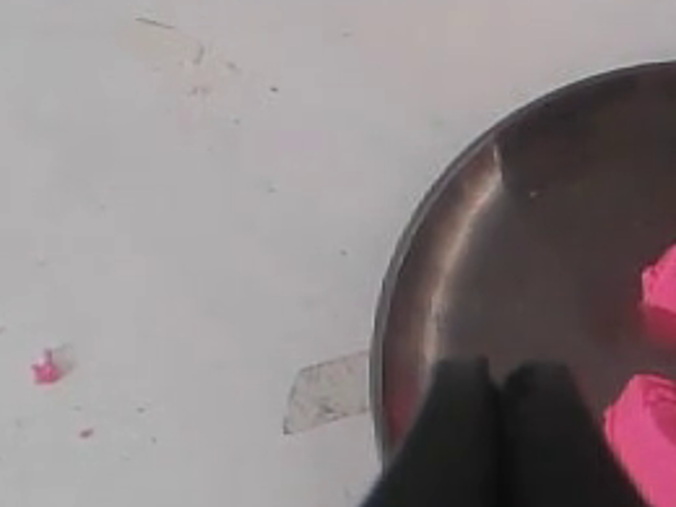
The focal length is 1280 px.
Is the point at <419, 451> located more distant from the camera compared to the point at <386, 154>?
no
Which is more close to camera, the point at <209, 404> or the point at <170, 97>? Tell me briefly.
The point at <209, 404>, I think.
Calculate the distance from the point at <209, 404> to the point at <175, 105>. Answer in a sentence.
My estimate is 13.0 cm.
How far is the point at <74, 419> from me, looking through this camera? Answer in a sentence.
The camera is 42.0 cm from the point at <74, 419>.
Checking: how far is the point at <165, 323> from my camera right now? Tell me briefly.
43.9 cm or so.
